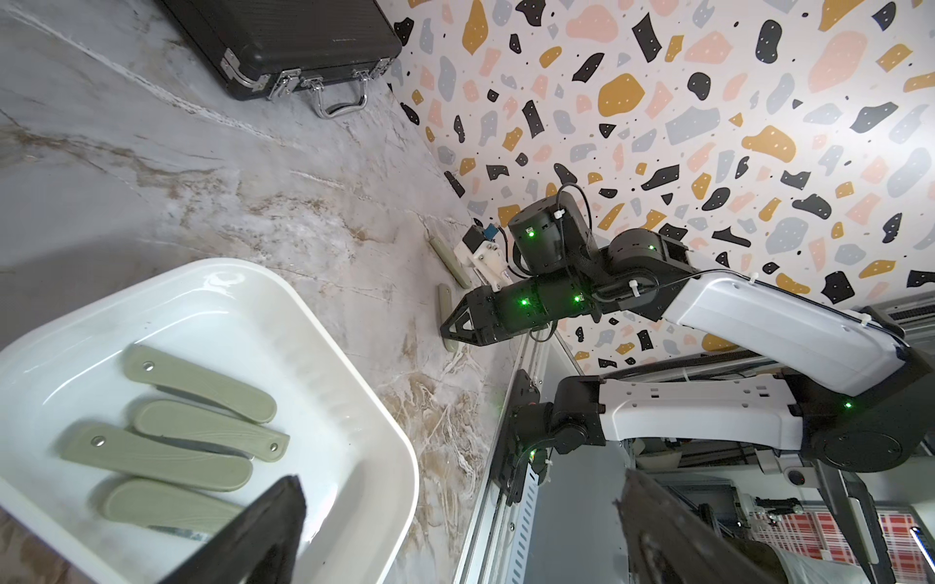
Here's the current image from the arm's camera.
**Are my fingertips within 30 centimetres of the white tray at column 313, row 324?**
Yep

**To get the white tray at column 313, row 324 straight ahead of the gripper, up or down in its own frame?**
Down

